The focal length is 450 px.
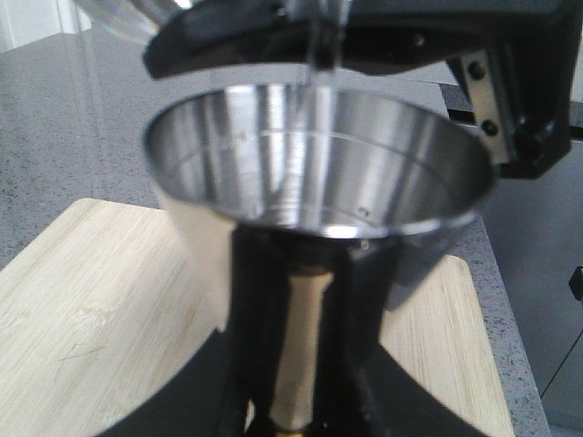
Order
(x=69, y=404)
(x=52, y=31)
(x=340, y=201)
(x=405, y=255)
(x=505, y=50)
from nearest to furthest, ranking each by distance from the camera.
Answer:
1. (x=405, y=255)
2. (x=505, y=50)
3. (x=340, y=201)
4. (x=69, y=404)
5. (x=52, y=31)

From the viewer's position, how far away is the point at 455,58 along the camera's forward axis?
11.0cm

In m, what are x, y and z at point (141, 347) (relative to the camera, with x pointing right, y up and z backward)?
(-0.074, -0.073, -0.224)

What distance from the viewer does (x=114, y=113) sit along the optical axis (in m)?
0.501

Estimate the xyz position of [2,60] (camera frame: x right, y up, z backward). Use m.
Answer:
(-0.392, 0.189, -0.613)

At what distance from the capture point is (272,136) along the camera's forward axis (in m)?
0.125

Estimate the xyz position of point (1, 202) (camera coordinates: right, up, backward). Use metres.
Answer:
(-0.221, -0.002, -0.344)

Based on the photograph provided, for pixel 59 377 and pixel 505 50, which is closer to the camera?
pixel 505 50

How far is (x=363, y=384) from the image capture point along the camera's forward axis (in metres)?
0.075

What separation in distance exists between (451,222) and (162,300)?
0.206m

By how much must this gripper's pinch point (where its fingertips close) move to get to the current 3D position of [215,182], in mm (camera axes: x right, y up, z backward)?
(-20, 38, -4)

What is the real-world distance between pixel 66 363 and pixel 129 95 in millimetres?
406

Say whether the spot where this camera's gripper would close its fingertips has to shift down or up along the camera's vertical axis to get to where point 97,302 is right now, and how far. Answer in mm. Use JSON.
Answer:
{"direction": "down", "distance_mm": 23}

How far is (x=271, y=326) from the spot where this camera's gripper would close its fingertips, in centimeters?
5.2

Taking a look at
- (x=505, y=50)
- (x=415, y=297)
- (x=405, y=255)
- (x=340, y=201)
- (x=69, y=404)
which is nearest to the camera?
(x=405, y=255)

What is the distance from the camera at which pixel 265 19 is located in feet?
0.283

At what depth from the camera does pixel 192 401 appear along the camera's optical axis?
6.8 centimetres

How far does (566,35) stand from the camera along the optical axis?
0.099 meters

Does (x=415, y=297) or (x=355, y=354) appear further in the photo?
(x=415, y=297)

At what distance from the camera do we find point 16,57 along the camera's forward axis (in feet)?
2.050

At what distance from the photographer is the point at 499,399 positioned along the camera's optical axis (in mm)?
218

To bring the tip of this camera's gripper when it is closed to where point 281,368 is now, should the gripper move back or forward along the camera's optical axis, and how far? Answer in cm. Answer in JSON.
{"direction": "back", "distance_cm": 4.5}

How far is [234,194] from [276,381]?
6.5 centimetres

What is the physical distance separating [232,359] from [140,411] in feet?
0.058

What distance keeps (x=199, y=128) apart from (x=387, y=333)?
17.6 centimetres

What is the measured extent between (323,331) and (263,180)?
7.1 centimetres

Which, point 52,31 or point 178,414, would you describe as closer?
point 178,414
